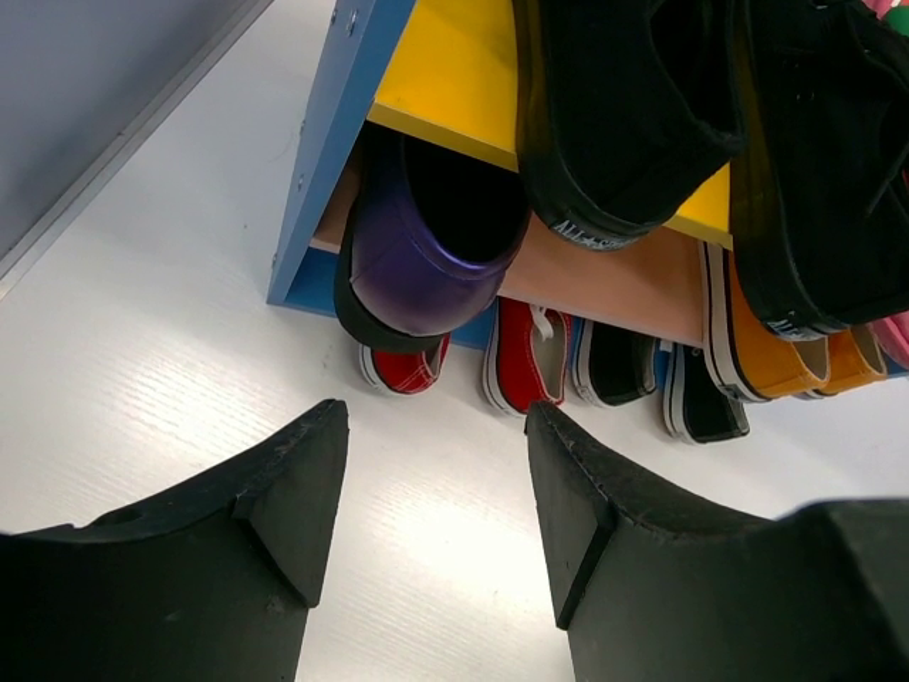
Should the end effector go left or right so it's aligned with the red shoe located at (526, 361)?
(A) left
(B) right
B
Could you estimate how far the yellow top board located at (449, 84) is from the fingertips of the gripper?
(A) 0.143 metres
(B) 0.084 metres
A
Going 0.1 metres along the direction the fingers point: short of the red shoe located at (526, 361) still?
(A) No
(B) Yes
B
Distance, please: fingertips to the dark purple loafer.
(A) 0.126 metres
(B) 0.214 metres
A
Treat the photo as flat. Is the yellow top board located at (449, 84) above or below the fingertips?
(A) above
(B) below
A
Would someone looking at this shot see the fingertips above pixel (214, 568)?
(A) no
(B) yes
B
